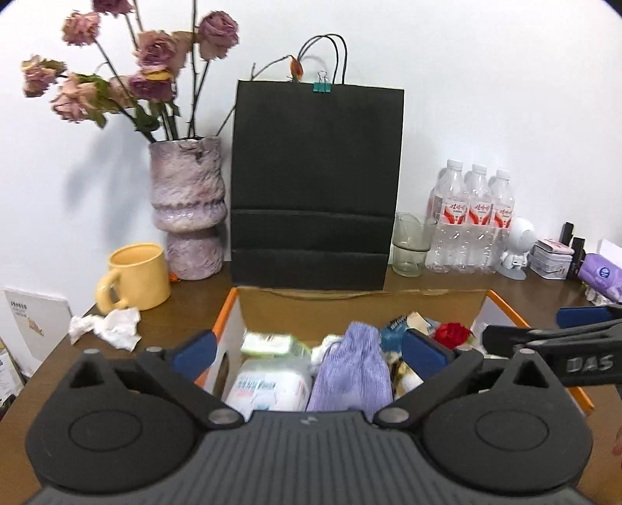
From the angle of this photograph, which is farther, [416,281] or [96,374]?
[416,281]

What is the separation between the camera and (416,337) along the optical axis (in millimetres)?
125

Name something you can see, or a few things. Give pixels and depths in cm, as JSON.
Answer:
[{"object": "black paper bag", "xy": [317, 186], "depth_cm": 42.5}, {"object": "purple knit pouch", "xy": [352, 368], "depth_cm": 25.4}, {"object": "cardboard box", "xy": [361, 306], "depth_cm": 33.7}, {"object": "yellow mug", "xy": [136, 276], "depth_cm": 36.5}]

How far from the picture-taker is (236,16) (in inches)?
15.40

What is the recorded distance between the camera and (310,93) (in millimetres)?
379

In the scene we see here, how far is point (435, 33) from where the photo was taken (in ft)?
1.328

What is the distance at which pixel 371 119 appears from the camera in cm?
38.5

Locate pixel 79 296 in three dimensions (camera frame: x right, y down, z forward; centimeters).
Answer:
(-64.7, 10.1, 62.5)

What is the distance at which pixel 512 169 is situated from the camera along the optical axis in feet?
1.693

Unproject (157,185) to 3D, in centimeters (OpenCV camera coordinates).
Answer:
(-24.2, -12.0, 40.7)

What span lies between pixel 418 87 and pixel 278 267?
0.429 metres

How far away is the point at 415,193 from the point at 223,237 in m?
0.390

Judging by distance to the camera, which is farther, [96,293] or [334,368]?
[96,293]

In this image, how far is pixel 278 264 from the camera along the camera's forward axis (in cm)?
46.3

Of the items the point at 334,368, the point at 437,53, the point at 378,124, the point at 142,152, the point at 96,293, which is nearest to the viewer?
the point at 334,368

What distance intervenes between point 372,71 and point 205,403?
1.842 feet

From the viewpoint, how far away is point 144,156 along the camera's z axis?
50.0 centimetres

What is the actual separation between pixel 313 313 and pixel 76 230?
2.101 ft
